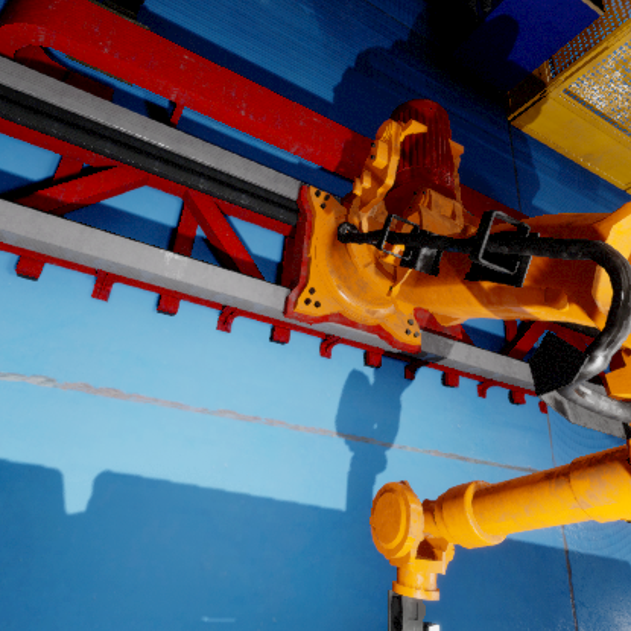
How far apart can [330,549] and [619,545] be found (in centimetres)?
251

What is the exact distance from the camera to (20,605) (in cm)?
198

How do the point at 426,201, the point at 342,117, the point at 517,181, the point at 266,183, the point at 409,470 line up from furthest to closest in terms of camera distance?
the point at 517,181
the point at 342,117
the point at 409,470
the point at 266,183
the point at 426,201

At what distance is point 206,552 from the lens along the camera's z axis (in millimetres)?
2356

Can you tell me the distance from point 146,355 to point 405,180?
151 centimetres

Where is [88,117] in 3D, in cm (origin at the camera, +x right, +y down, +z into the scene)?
(-109, -96, 227)

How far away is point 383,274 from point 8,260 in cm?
178

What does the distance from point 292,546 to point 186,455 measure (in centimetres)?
71

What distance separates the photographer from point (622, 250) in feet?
3.39

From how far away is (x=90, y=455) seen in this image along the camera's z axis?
223 centimetres

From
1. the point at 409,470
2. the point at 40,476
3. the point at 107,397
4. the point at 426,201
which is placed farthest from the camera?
the point at 409,470

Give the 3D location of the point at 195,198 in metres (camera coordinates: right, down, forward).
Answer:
(-0.67, -0.66, 2.66)

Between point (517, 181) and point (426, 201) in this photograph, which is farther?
point (517, 181)

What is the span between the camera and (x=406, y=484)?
185cm

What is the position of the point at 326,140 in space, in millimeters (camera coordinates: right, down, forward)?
(62, -1003, 2681)

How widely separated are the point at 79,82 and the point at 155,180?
695mm

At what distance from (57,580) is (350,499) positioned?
1.43 metres

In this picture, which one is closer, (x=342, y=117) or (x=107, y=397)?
(x=107, y=397)

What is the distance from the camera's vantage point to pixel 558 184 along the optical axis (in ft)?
16.6

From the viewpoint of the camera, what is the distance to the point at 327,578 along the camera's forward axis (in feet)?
8.55

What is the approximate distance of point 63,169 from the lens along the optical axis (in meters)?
2.45

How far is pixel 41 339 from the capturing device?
2.26 m
